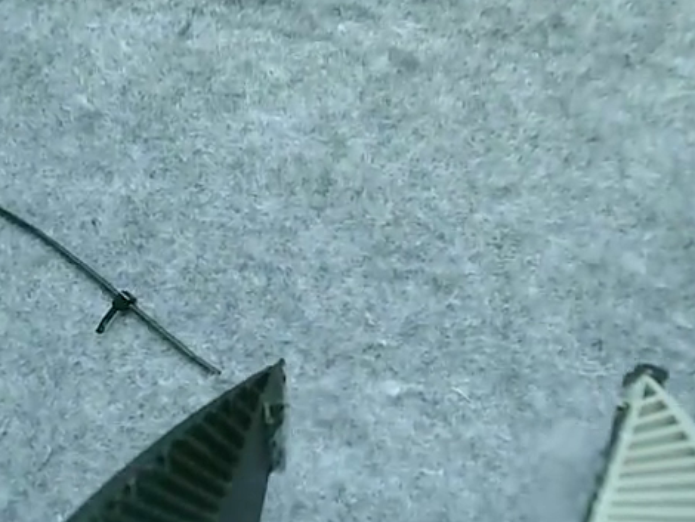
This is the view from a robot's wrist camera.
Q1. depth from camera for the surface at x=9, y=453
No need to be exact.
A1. The camera's distance to the surface at x=9, y=453 comes out to 8 inches.

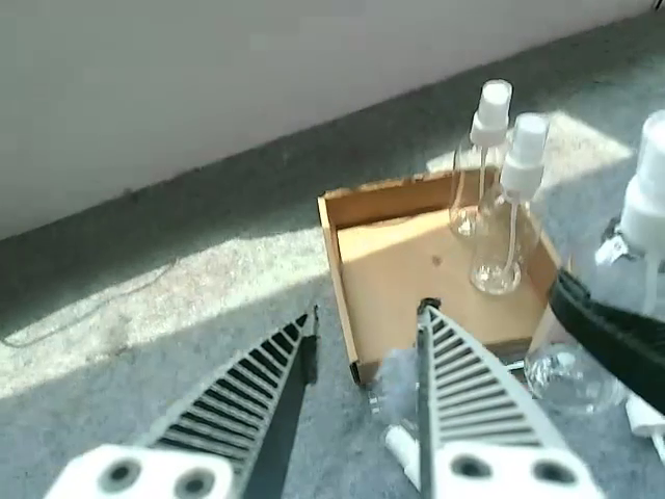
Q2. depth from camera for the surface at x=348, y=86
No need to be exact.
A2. The camera's distance to the surface at x=348, y=86 comes out to 19 inches.

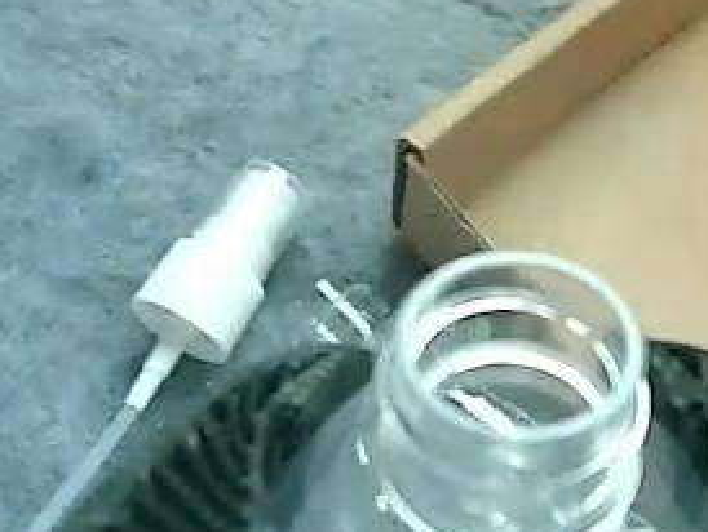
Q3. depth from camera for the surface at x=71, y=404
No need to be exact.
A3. The camera's distance to the surface at x=71, y=404 comes out to 10 inches.

